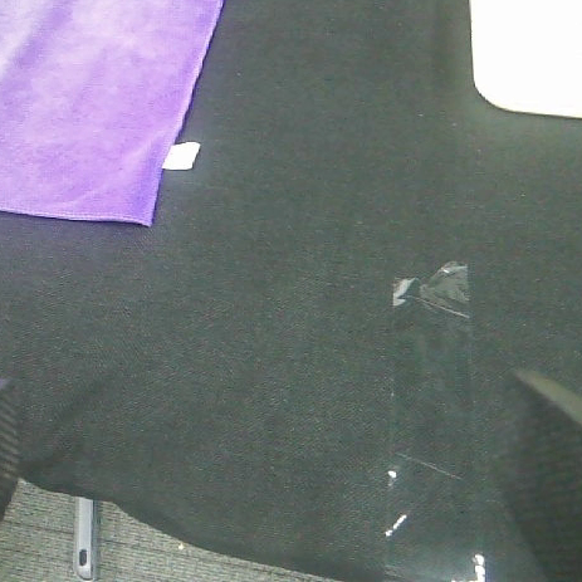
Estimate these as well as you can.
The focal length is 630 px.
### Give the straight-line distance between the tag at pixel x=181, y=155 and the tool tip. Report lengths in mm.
Around 345 mm

